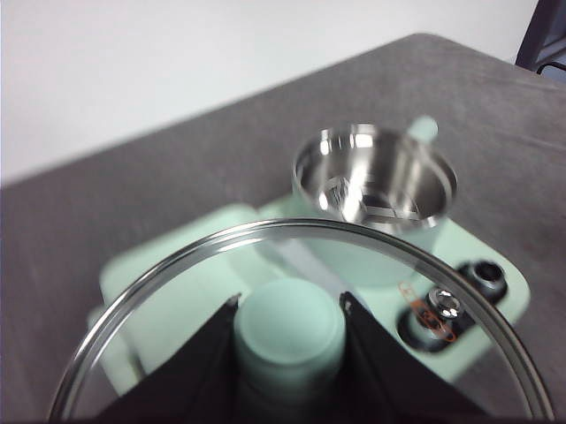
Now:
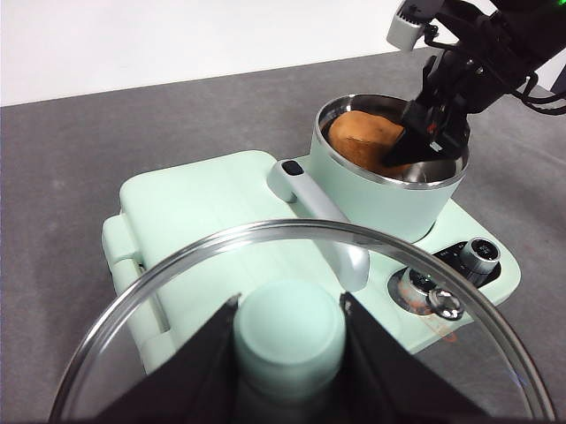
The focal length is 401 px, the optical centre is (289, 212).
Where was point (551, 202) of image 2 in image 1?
[543, 191]
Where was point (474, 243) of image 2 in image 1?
[477, 267]
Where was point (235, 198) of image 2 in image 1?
[222, 269]
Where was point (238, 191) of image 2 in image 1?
[223, 259]
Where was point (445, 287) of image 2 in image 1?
on the gripper
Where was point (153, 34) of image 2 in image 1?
[108, 94]
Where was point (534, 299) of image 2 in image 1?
[546, 303]
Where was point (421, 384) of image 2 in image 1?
on the gripper
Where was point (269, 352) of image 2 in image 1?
moved
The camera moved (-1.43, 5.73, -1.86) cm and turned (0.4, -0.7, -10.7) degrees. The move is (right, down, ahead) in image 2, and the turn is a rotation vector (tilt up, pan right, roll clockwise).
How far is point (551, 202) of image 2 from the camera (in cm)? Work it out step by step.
In image 1: (543, 191)
Lens distortion: small
With the camera's turn undone = (543, 191) rotated by (-0.4, 0.7, 10.7) degrees = (549, 242)
Disparity in y = 242 - 202 = 40 px
Pixels from centre = 242 - 212 = 30 px
Depth = (focal length × move down - pixels from centre × move ahead) / disparity = (401 × 5.73 - 30 × (-1.86)) / 40 = (2297.73 - (-55.8)) / 40 = 2353.53 / 40 = 58.8 cm
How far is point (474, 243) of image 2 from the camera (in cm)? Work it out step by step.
In image 1: (477, 267)
Lens distortion: small
With the camera's turn undone = (477, 267) rotated by (-0.4, 0.7, 10.7) degrees = (469, 305)
Disparity in y = 305 - 243 = 62 px
Pixels from centre = 305 - 212 = 93 px
Depth = (focal length × move down - pixels from centre × move ahead) / disparity = (401 × 5.73 - 93 × (-1.86)) / 62 = (2297.73 - (-172.98)) / 62 = 2470.71 / 62 = 39.9 cm
